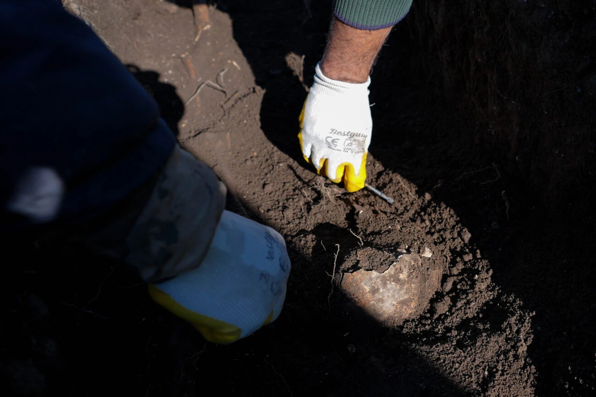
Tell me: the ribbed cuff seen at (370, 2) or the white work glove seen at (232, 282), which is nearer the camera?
the white work glove
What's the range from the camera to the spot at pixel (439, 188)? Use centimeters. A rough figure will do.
roughly 65 centimeters
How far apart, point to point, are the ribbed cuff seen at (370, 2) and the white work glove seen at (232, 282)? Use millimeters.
roughly 360 millimeters
